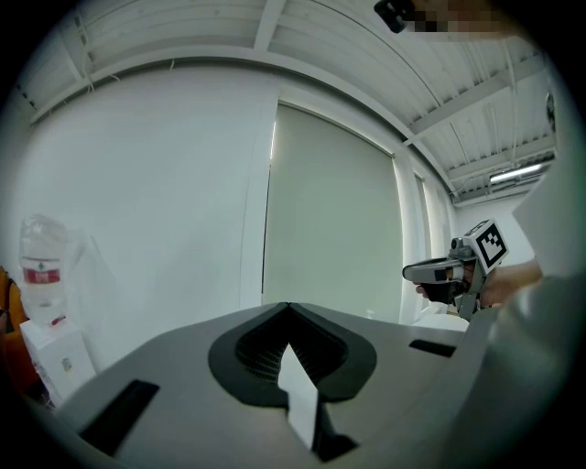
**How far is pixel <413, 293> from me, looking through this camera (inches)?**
44.0

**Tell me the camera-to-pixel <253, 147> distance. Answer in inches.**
25.8

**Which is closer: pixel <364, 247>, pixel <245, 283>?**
pixel <245, 283>

